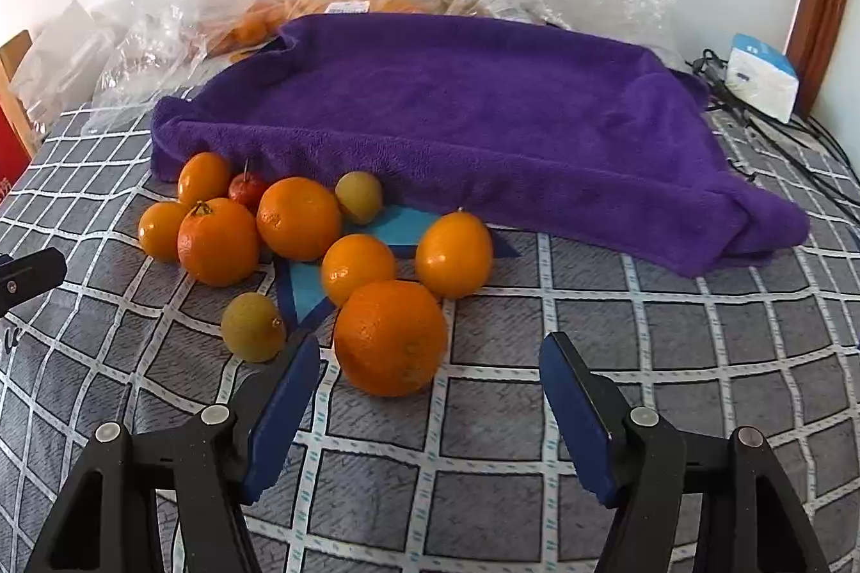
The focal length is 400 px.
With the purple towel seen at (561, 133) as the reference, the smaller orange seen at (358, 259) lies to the left in the picture.
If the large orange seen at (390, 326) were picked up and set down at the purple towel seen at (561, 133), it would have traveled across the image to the right.
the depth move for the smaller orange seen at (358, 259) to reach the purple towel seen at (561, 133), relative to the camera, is farther
